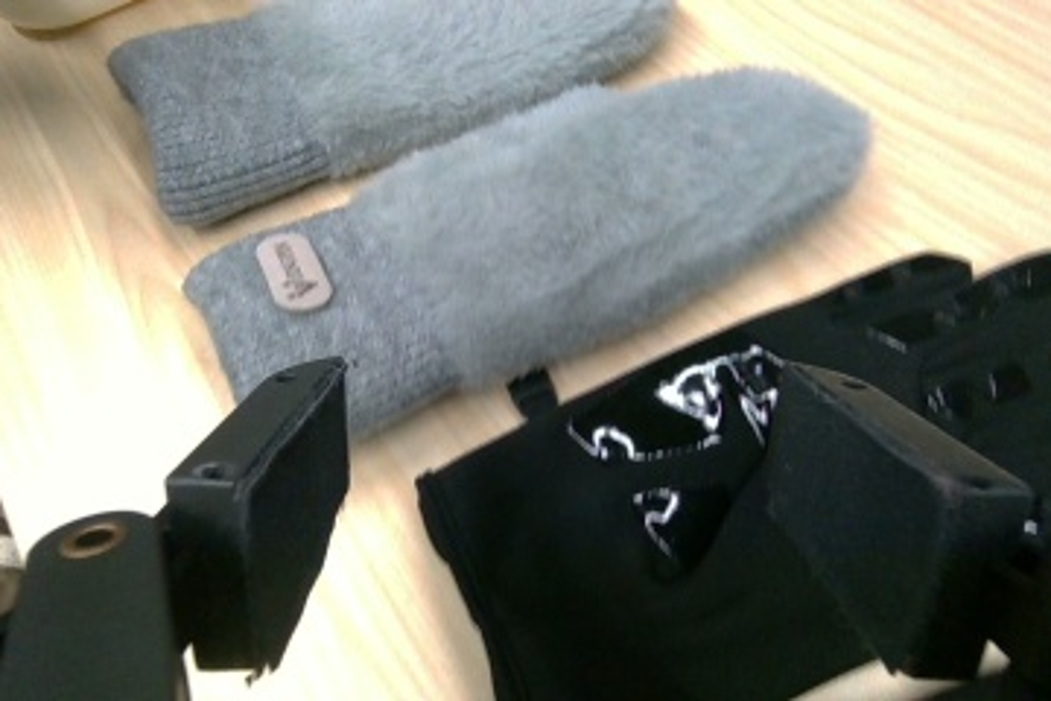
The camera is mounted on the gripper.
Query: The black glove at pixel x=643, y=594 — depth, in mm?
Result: 161 millimetres
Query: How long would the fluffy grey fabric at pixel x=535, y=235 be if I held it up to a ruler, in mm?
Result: 213 millimetres
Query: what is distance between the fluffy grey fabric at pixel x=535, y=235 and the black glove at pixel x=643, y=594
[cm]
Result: 10.3 centimetres
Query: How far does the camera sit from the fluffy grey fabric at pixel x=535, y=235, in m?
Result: 0.187 metres
